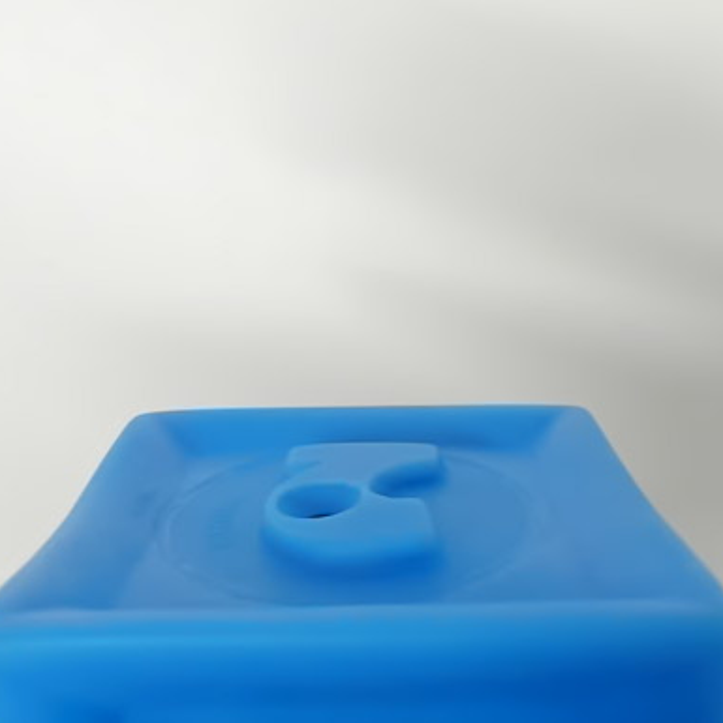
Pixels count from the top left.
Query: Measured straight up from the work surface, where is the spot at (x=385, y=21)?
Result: 0.0 cm
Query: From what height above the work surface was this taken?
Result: 25.2 cm
